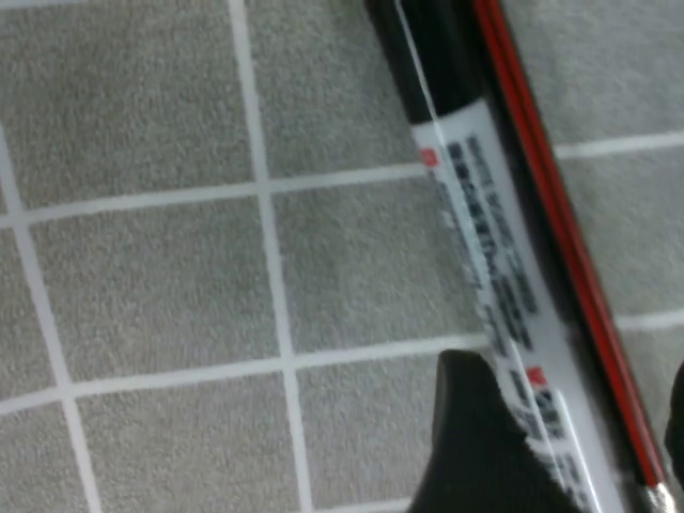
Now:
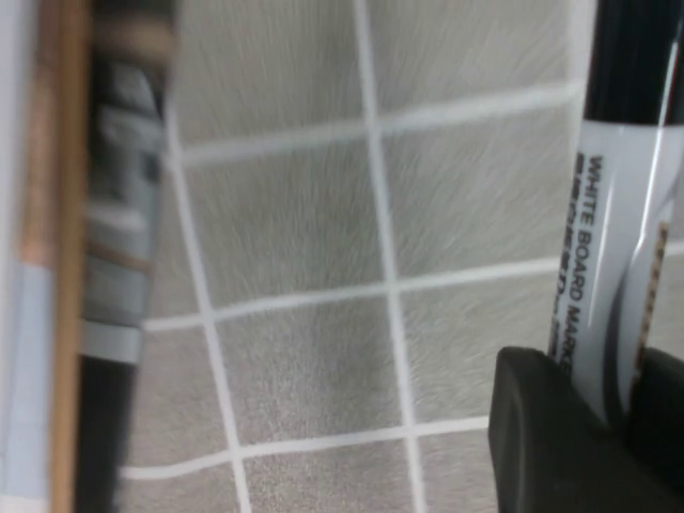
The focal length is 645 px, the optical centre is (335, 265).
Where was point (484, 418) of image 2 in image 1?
[377, 348]
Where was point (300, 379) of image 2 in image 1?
[149, 301]
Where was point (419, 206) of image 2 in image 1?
[301, 77]
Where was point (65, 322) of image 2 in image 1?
out of view
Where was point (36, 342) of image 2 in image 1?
out of view
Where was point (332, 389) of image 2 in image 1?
[191, 313]
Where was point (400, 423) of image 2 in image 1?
[276, 354]
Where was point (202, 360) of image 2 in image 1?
[14, 275]
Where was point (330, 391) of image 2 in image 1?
[188, 316]
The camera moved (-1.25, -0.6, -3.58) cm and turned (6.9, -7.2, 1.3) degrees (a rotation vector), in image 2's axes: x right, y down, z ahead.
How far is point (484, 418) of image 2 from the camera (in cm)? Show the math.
In image 1: (377, 348)
Lens distortion: small
With the camera's turn undone = (377, 348) rotated by (-6.9, 7.2, -1.3) degrees = (464, 429)
Disparity in x = 464 - 484 = -20 px
Pixels from centre = 464 - 335 = 129 px
Depth = (focal length * move right - pixels from centre * move ahead) / disparity = (645 * (-1.25) - 129 * (-3.58)) / (-20) = (-806.25 - (-461.82)) / (-20) = -344.43 / (-20) = 17.2 cm
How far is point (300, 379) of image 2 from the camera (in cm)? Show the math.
In image 1: (149, 301)
Lens distortion: small
With the camera's turn undone = (149, 301) rotated by (-6.9, 7.2, -1.3) degrees = (234, 381)
Disparity in x = 234 - 300 = -66 px
Pixels from centre = 234 - 335 = -101 px
Depth = (focal length * move right - pixels from centre * move ahead) / disparity = (645 * (-1.25) - (-101) * (-3.58)) / (-66) = (-806.25 - 361.58) / (-66) = -1167.83 / (-66) = 17.7 cm
